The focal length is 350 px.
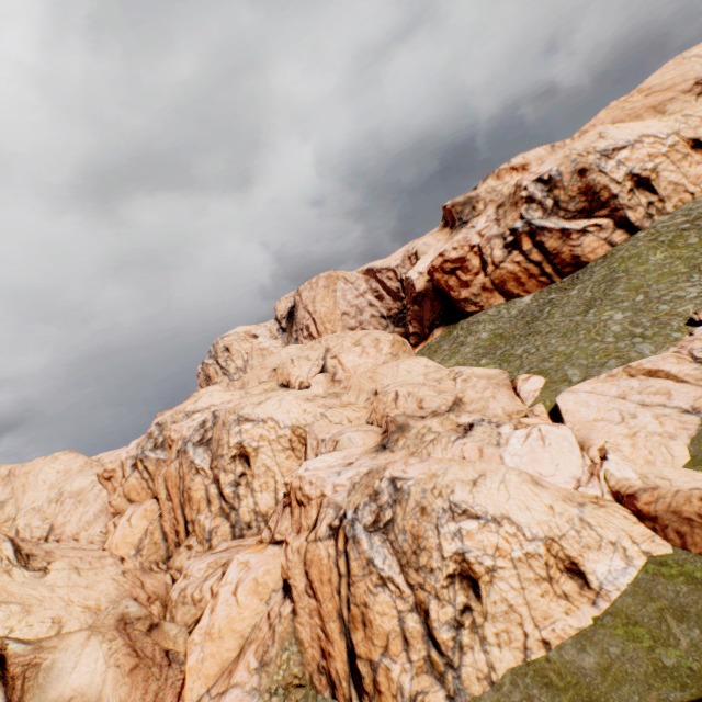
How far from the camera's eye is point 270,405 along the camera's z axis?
3825cm

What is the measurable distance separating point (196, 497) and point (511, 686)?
31.5m

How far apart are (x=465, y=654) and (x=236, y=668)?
12954mm

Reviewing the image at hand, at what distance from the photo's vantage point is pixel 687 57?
168 ft

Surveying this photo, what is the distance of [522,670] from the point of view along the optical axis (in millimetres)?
13414

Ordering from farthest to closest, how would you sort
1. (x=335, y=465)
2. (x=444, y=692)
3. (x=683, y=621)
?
1. (x=335, y=465)
2. (x=444, y=692)
3. (x=683, y=621)

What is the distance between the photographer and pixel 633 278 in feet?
110

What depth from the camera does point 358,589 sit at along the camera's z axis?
1612 centimetres

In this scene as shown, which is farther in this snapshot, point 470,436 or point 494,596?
point 470,436

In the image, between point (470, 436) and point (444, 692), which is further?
point (470, 436)

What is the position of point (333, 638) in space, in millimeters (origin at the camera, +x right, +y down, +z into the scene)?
(-822, 13920, 16969)

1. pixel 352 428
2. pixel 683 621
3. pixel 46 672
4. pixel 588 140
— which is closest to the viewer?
pixel 683 621

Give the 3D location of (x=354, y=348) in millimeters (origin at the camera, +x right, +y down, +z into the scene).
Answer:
(583, -416, 53281)

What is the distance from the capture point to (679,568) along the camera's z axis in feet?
44.5

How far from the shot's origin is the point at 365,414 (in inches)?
1467

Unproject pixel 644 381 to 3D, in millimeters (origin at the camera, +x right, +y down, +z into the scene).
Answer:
(18717, 1924, 22391)

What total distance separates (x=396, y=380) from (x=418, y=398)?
6.63 meters

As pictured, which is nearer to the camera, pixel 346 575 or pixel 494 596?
pixel 494 596

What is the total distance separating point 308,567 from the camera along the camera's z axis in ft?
62.2

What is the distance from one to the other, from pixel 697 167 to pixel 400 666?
58400 mm

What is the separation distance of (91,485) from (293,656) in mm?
50504

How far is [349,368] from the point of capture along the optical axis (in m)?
52.6

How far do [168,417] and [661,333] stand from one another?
5604 cm
